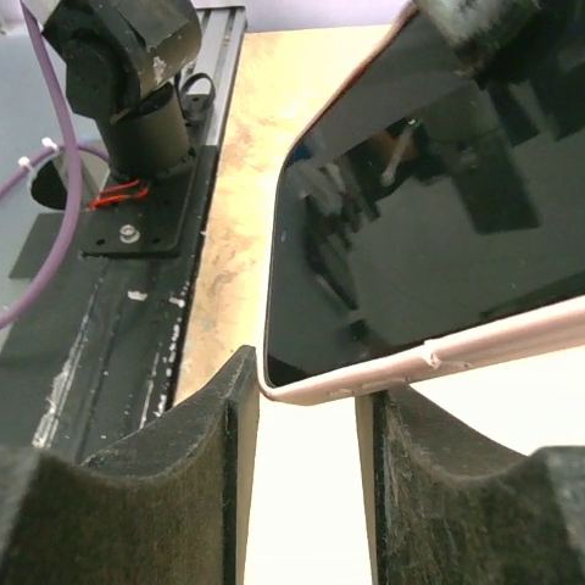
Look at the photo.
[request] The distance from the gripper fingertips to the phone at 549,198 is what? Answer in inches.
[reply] 3.6
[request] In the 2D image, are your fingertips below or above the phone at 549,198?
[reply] below
